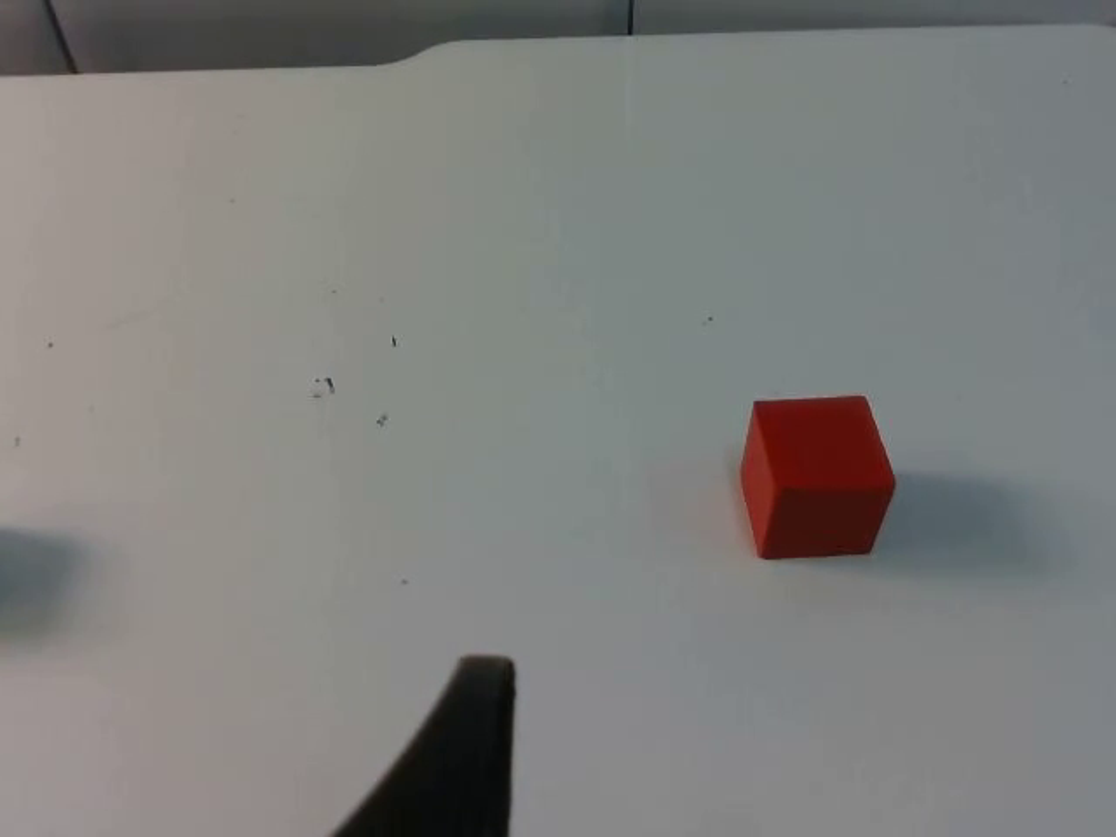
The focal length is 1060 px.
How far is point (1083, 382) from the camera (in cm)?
53.9
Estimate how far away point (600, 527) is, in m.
0.48
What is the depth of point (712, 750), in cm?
41.1
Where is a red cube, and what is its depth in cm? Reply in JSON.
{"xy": [815, 469], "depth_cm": 43.2}
